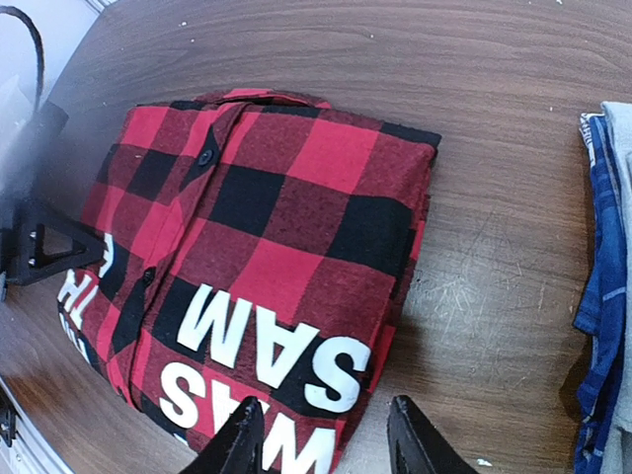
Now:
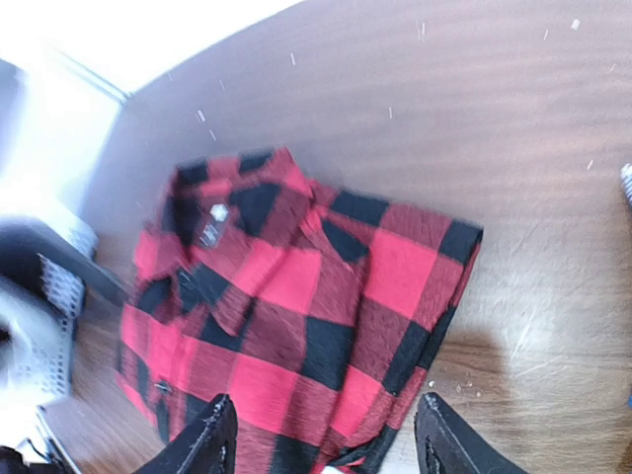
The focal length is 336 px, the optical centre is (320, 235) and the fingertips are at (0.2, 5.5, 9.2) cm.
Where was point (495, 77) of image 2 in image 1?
[475, 23]
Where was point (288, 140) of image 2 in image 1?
[268, 50]
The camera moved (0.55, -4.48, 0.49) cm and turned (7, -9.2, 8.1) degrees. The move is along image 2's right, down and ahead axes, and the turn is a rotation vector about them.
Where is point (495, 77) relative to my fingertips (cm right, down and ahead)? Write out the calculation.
In image 1: (475, 23)
Lens distortion: too large to triangulate
Estimated depth ≈ 20.5 cm
Right of the camera ≈ 12.8 cm
Down from the camera ≈ -11.6 cm
Offset = (right, down, depth) − fingertips = (12.8, -11.6, 20.5) − (0.2, 5.5, 9.2) = (12.6, -17.1, 11.3) cm
Would closing now pinch that exact spot? no
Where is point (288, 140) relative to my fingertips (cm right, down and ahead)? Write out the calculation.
In image 1: (268, 50)
Lens distortion: too large to triangulate
Estimated depth ≈ 28.8 cm
Right of the camera ≈ -2.8 cm
Down from the camera ≈ -8.3 cm
Offset = (right, down, depth) − fingertips = (-2.8, -8.3, 28.8) − (0.2, 5.5, 9.2) = (-3.0, -13.8, 19.6) cm
Would closing now pinch that exact spot? no
